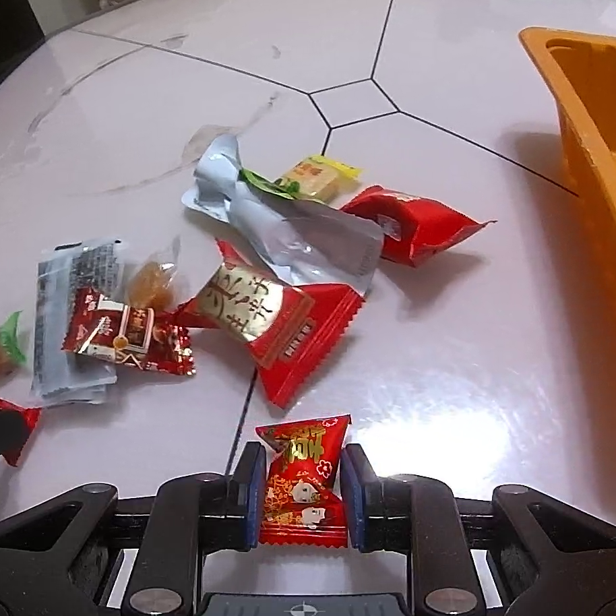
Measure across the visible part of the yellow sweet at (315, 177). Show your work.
Physical size ≈ 4.0 cm
Edges: (284, 172), (360, 186)
Size in the image = √((360 - 284)² + (186 - 172)²) = 77 px
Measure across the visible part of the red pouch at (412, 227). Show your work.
Physical size ≈ 2.9 cm
Edges: (403, 264), (421, 196)
Size in the image = √((421 - 403)² + (264 - 196)²) = 70 px
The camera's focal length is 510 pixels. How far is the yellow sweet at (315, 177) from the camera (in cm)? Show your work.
Depth = focal length × physical size / size in the image = 510 × 4.0 / 77 = 26.5 cm
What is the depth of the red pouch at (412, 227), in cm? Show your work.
Depth = focal length × physical size / size in the image = 510 × 2.9 / 70 = 21.1 cm
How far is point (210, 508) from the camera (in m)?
0.092
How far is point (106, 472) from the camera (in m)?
0.193
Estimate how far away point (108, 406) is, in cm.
20.8
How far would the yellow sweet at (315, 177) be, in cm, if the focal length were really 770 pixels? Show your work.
Depth = focal length × physical size / size in the image = 770 × 4.0 / 77 = 40.0 cm
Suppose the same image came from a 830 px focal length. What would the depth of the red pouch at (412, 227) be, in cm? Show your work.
Depth = focal length × physical size / size in the image = 830 × 2.9 / 70 = 34.4 cm
